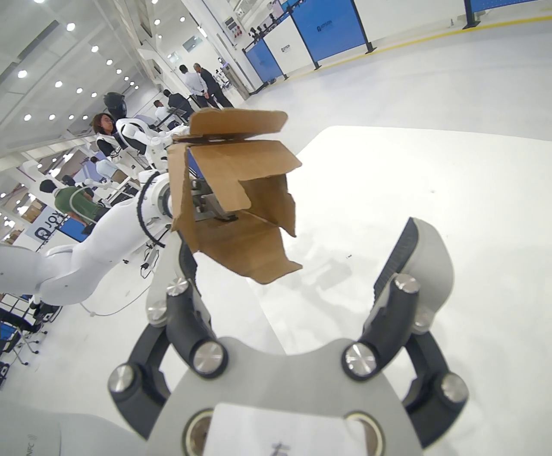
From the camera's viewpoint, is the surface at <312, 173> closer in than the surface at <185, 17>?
Yes.

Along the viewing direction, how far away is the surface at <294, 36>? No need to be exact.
Looking through the camera, the surface at <294, 36> is about 401 cm away.

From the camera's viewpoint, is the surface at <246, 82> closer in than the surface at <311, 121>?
No.

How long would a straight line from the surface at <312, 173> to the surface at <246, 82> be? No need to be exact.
The Euclidean distance from the surface at <312, 173> to the surface at <246, 82> measures 604 cm.

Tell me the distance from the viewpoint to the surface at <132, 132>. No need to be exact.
From where the picture was taken, the surface at <132, 132> is about 172 cm away.

